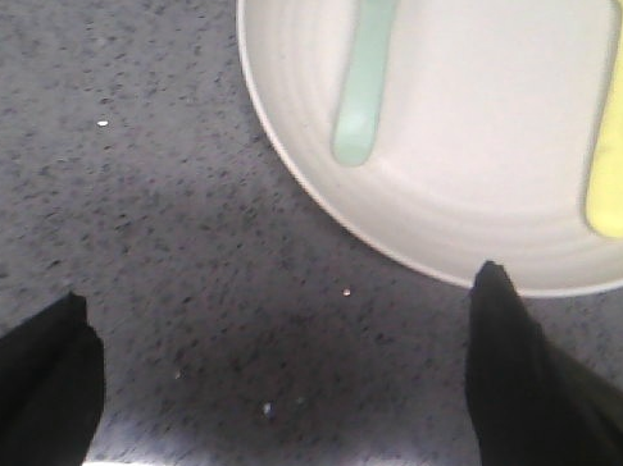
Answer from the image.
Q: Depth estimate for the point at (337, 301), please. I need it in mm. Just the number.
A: 252
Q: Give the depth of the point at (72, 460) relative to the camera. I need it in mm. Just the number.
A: 97
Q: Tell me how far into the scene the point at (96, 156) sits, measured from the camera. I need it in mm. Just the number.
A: 258
